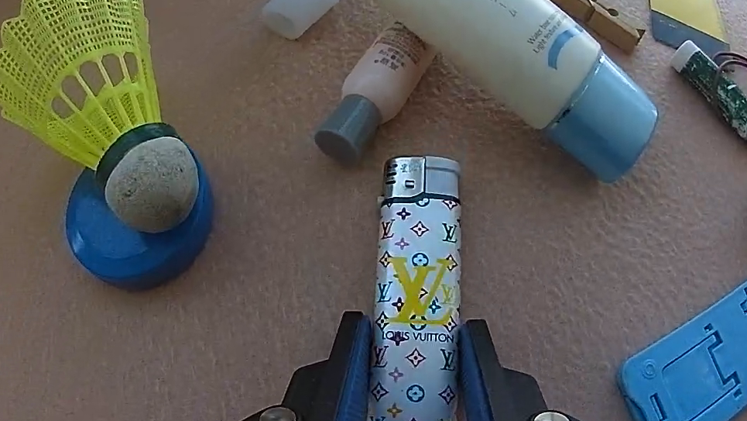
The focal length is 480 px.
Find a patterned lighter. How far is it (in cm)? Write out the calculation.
Position in the image: (416, 288)
Opposite edges: (374, 296), (460, 300)
Size in pixels = √((460 − 374)² + (300 − 296)²) = 86 px
Physical size ≈ 2.3 cm
Distance from the camera = focal length × physical size / size in pixels = 480 × 2.3 / 86 = 12.8 cm
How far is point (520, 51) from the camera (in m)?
0.14
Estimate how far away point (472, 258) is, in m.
0.14
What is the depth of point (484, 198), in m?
0.15
